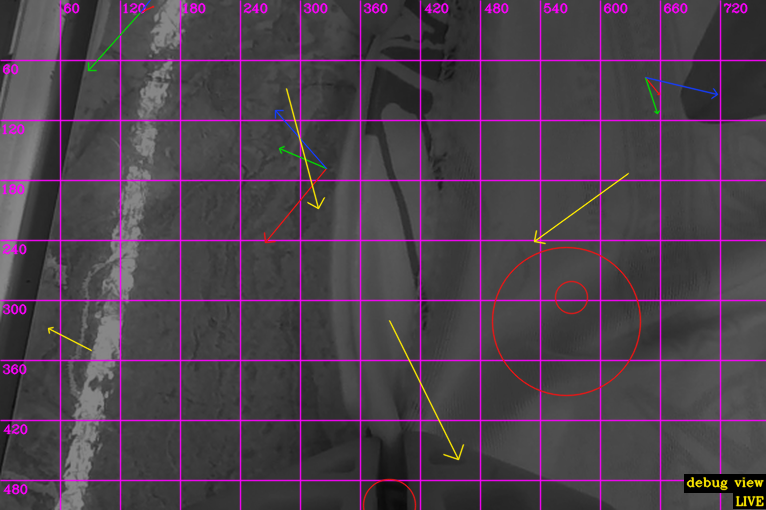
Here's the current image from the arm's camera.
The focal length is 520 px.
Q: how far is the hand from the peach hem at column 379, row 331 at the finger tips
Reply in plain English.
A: 0.026 metres from the fingertips.
